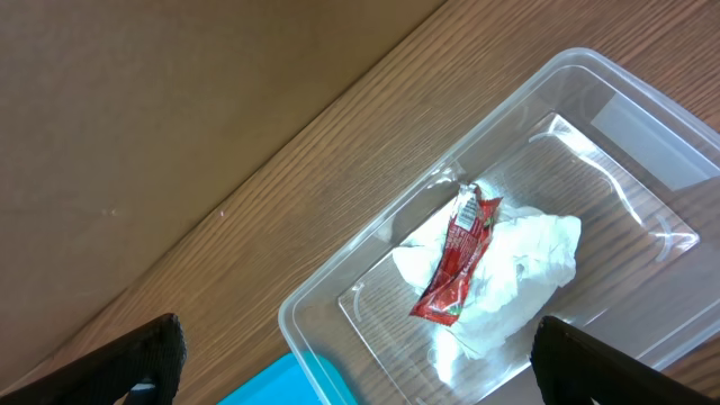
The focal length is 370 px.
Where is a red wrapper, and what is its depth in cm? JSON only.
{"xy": [457, 259], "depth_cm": 32.7}
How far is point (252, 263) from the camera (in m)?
0.439
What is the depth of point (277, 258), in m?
0.429
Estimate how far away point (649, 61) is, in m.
0.320
